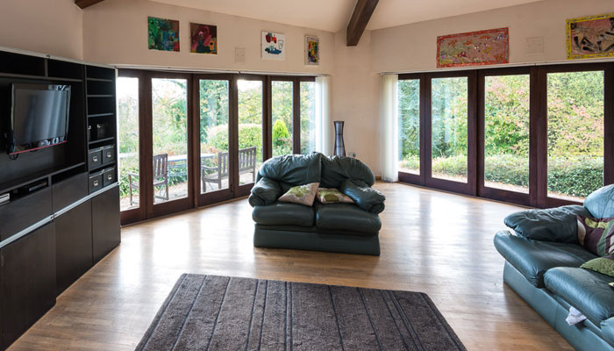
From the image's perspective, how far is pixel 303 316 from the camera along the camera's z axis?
329 cm

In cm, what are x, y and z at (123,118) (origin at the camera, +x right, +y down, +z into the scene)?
(-240, -74, 570)

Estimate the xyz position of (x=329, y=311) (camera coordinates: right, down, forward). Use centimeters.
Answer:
(17, 105, 337)

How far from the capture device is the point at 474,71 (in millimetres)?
7348

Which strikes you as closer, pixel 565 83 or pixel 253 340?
pixel 253 340

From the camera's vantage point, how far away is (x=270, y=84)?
760 centimetres

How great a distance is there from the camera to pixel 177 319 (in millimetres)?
3207

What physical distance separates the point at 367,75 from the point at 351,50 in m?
0.56

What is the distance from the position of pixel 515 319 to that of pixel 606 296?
802 mm

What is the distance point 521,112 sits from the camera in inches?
270

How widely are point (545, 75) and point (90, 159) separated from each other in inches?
247

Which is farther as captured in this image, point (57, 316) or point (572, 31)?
point (572, 31)

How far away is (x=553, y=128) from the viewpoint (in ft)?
21.4

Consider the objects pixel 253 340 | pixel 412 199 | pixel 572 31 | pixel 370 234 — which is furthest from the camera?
pixel 412 199

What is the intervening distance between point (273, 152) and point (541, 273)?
17.5 ft

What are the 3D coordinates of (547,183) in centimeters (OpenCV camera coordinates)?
(367, 13, 665)

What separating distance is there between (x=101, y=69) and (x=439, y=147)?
18.8 ft

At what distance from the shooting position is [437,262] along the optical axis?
4445 mm

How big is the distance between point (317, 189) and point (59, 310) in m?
2.80

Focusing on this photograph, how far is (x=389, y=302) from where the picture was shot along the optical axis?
11.6 feet

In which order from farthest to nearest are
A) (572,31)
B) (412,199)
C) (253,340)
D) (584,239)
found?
(412,199)
(572,31)
(584,239)
(253,340)

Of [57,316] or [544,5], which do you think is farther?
[544,5]

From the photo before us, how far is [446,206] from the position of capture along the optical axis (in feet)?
22.4
